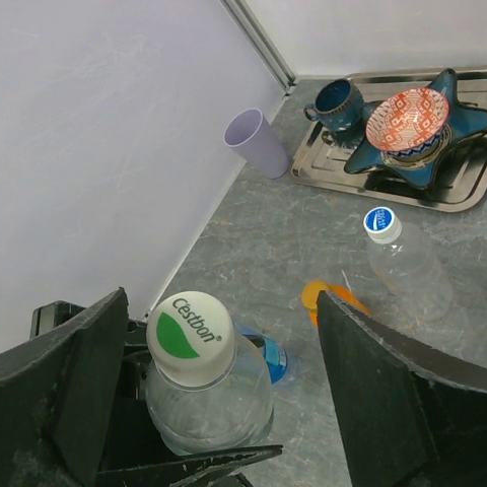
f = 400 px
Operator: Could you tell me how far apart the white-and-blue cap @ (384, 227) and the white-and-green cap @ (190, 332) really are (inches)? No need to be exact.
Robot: 11
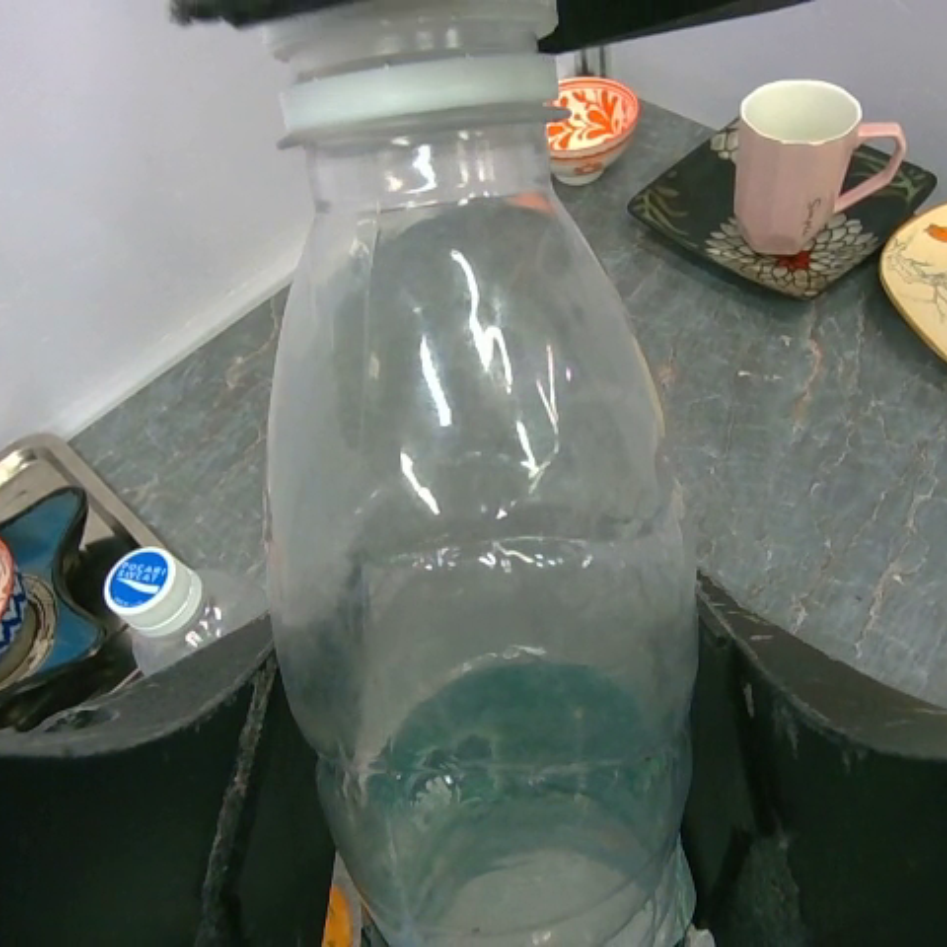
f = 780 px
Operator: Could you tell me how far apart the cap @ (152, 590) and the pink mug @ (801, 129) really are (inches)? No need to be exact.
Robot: 21
